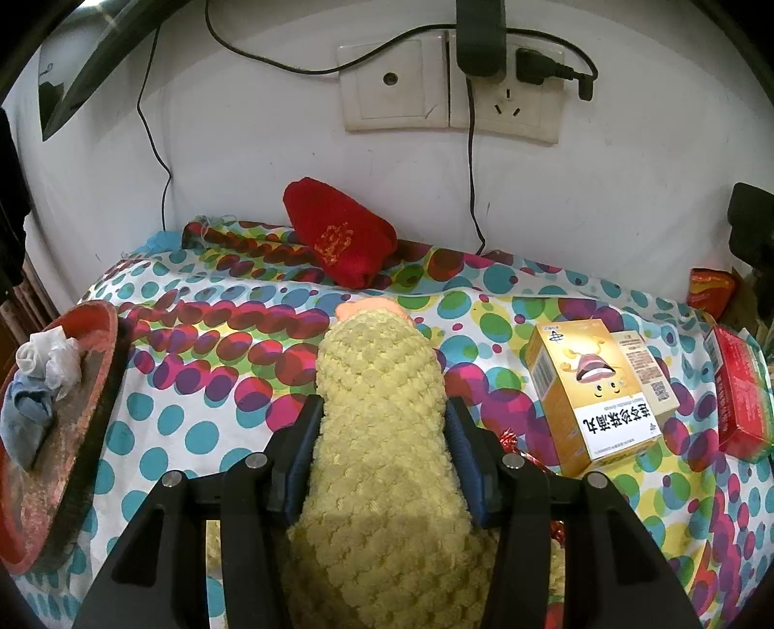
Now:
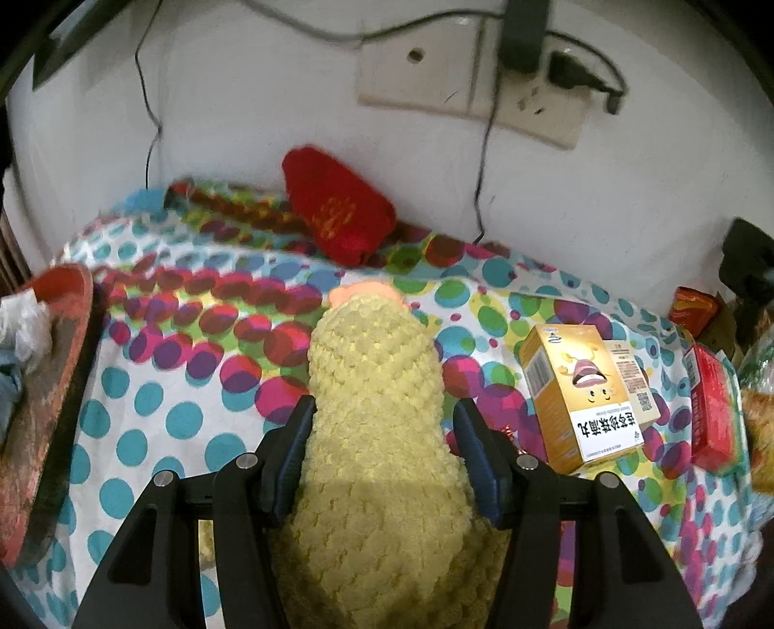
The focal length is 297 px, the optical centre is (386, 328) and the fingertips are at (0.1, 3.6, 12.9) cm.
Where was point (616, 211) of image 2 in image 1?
[613, 200]
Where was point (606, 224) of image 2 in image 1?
[605, 215]
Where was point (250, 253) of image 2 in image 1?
[263, 284]
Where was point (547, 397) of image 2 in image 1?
[553, 397]
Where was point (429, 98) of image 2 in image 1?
[410, 117]
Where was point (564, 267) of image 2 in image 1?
[570, 266]
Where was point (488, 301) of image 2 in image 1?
[491, 308]
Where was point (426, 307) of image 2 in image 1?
[429, 321]
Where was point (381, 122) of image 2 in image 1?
[369, 147]
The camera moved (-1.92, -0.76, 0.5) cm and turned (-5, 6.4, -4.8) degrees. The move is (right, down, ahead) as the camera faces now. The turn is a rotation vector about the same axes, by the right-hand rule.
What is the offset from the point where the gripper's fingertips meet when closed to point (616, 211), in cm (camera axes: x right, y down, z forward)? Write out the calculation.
In image 1: (613, 200)
Lens distortion: large, but it has little effect on this depth
With the camera's turn undone = (613, 200) rotated by (5, -6.4, 4.8) degrees = (582, 197)
Shift in x = 582 - 616 = -34 px
Pixels from centre = 582 - 386 = 196 px
Depth = (focal length * move right - pixels from centre * move ahead) / shift = (297 * (-1.92) - 196 * 0.5) / (-34) = (-570.24 - 98) / (-34) = -668.24 / (-34) = 19.7 cm
Right of the camera ≈ 21.2 cm
Down from the camera ≈ -10.9 cm
Offset = (right, down, depth) - fingertips = (21.2, -10.9, 19.7) - (0.1, 3.6, 12.9) = (21.1, -14.5, 6.8) cm
Would closing now pinch that exact spot? no
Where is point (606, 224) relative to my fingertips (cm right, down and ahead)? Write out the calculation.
In image 1: (605, 215)
Lens distortion: large, but it has little effect on this depth
With the camera's turn undone = (605, 215) rotated by (5, -6.4, 4.8) degrees = (573, 211)
Shift in x = 573 - 606 = -33 px
Pixels from centre = 573 - 386 = 187 px
Depth = (focal length * move right - pixels from centre * move ahead) / shift = (297 * (-1.92) - 187 * 0.5) / (-33) = (-570.24 - 93.5) / (-33) = -663.74 / (-33) = 20.1 cm
Right of the camera ≈ 19.9 cm
Down from the camera ≈ -9.4 cm
Offset = (right, down, depth) - fingertips = (19.9, -9.4, 20.1) - (0.1, 3.6, 12.9) = (19.8, -13.0, 7.2) cm
Would closing now pinch that exact spot? no
